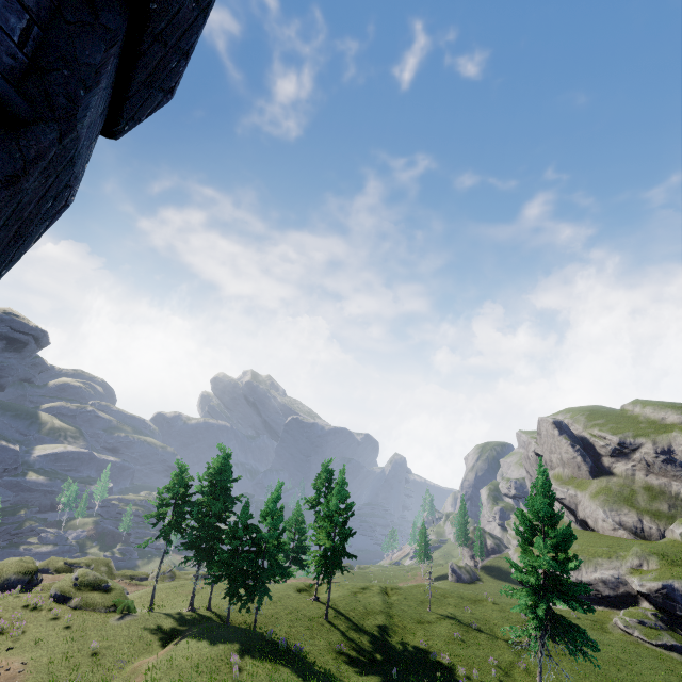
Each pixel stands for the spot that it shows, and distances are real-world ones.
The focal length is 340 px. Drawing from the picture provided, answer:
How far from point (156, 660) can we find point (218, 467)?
44.2ft

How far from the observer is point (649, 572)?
39344 millimetres

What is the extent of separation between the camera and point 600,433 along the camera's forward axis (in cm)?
6669

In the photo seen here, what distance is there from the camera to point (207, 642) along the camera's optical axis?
22531mm

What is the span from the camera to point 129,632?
82.8 ft

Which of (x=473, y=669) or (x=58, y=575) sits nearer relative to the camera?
(x=473, y=669)

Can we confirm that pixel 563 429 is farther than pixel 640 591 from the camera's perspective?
Yes

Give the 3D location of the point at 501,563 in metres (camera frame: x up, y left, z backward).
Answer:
(-48.58, -35.07, -74.56)

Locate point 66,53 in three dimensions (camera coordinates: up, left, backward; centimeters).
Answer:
(123, 117, -146)

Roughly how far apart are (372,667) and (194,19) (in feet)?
120

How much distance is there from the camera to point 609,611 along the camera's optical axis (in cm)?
4106

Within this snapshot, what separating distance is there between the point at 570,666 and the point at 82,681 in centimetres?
3641

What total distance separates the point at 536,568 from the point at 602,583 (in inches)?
1264

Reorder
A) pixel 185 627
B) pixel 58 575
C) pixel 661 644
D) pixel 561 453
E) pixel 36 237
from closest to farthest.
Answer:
pixel 36 237, pixel 185 627, pixel 661 644, pixel 58 575, pixel 561 453

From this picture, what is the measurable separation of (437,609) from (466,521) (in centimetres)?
4667

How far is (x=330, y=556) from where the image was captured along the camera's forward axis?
3098 cm

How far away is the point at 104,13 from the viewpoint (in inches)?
62.2

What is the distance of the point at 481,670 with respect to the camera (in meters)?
27.2

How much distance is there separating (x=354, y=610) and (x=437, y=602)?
11.0m

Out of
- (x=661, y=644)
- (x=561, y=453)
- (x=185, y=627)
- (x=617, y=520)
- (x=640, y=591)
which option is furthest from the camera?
(x=561, y=453)

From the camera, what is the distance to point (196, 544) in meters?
28.9

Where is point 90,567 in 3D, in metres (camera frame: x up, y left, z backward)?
(-35.96, 39.86, -54.16)

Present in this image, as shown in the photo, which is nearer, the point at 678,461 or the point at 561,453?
the point at 678,461
